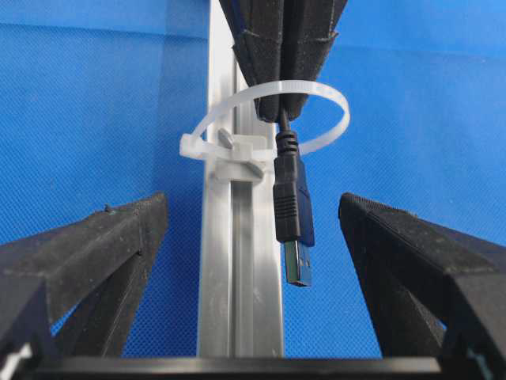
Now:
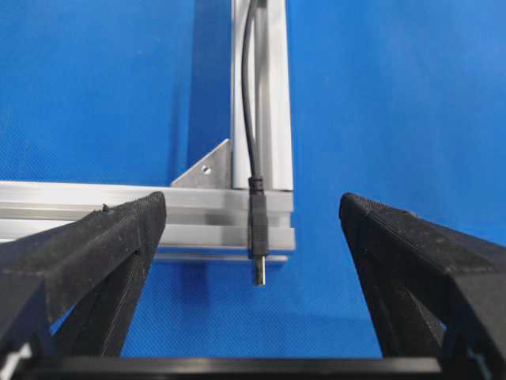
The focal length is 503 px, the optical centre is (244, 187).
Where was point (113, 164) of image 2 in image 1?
out of view
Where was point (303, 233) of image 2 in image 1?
out of view
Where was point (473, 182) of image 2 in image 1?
out of view
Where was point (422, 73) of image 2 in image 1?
out of view
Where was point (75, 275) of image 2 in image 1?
on the gripper
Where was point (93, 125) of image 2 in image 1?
out of view
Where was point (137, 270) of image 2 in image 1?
on the gripper
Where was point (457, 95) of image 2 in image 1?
out of view
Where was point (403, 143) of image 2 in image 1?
out of view
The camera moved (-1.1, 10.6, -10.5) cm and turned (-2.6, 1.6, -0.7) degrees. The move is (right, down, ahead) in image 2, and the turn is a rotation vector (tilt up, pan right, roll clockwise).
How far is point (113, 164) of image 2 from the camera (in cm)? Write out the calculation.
Same point in image 1: out of view, so can't triangulate
Depth by eye ≈ 25.9 cm
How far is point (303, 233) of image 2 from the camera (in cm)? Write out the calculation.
Same point in image 1: out of view, so can't triangulate
Depth by eye ≈ 25.7 cm
